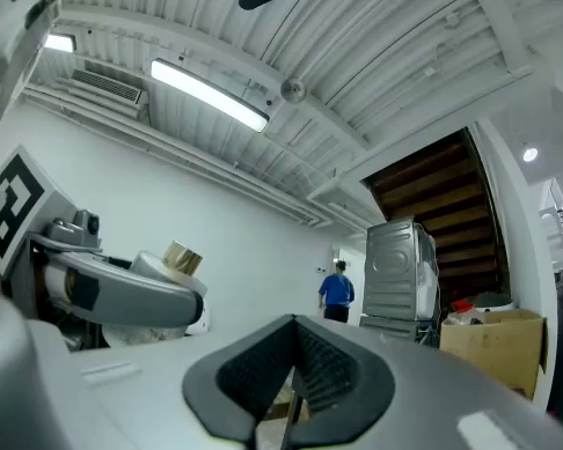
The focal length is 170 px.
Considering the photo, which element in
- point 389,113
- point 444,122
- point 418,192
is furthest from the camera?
point 418,192

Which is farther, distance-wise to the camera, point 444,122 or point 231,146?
point 231,146

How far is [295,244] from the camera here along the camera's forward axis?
9.411 feet

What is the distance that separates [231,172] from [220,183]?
383 mm

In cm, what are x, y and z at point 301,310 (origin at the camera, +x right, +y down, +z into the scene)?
(31.2, 138.0, 260.3)

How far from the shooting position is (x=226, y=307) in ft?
6.97

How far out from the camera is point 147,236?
6.232ft

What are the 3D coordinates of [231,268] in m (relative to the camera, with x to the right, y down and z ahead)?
(-0.688, 0.592, 2.289)

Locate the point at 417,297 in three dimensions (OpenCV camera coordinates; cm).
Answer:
(95.9, 51.7, 96.7)

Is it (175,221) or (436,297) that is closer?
(436,297)

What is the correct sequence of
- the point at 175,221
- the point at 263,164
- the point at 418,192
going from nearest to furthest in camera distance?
the point at 418,192 → the point at 175,221 → the point at 263,164

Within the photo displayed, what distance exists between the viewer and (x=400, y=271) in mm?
1151

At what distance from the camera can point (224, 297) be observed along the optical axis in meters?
2.15

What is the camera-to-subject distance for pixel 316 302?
108.69 inches

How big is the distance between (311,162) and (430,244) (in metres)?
1.67

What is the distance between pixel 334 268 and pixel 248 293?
1.67 meters

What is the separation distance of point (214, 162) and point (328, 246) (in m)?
2.37

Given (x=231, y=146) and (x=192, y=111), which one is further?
(x=231, y=146)

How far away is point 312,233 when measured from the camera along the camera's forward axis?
3091mm

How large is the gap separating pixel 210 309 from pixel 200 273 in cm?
47.5

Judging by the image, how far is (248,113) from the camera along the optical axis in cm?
135.4

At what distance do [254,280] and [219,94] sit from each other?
219.9cm

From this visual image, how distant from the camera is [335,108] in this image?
145.6 centimetres
